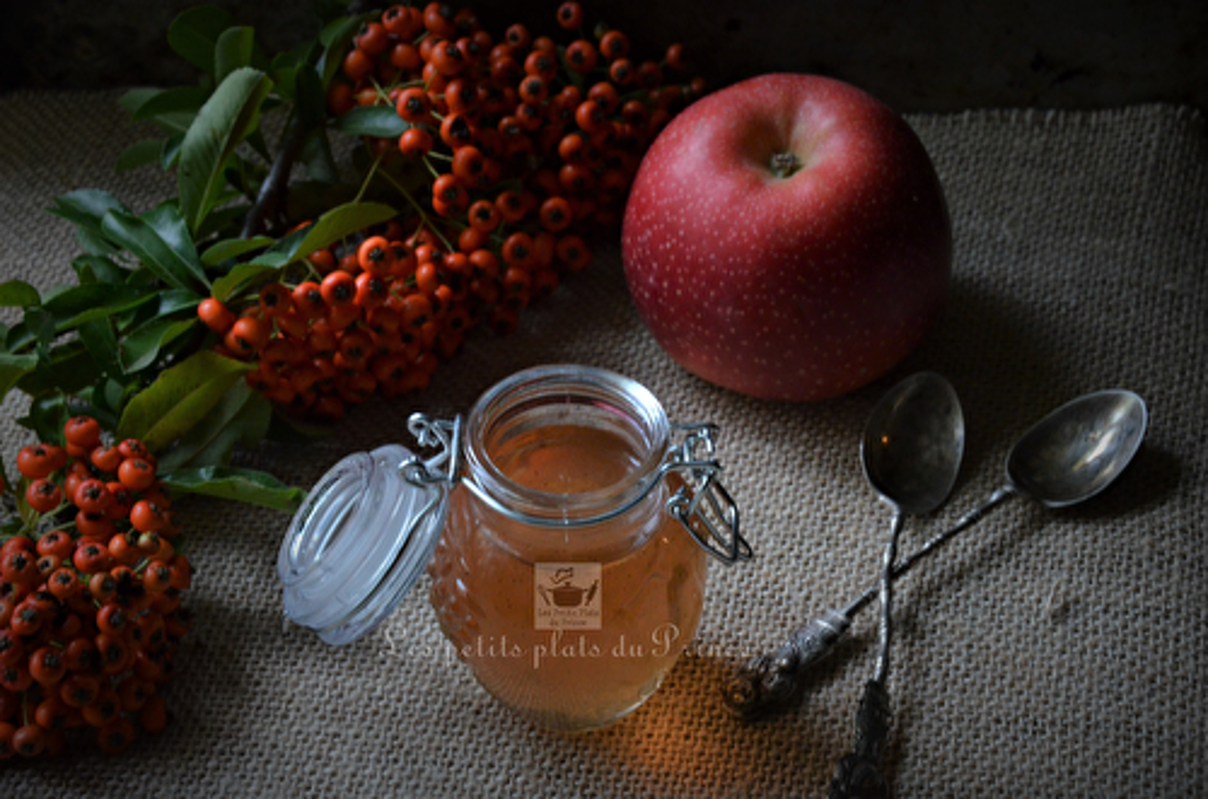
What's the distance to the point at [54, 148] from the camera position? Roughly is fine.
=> 0.56 m
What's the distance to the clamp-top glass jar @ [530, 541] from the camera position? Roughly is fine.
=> 0.39 m
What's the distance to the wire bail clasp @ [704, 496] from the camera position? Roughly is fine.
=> 0.39 m
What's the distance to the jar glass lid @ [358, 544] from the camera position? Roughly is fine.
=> 0.37 m
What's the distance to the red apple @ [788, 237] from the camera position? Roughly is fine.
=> 0.45 m
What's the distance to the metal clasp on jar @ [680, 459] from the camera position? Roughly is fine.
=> 0.38 m
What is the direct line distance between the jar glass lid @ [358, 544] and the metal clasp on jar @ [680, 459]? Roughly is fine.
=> 0.07 m
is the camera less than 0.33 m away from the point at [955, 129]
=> no
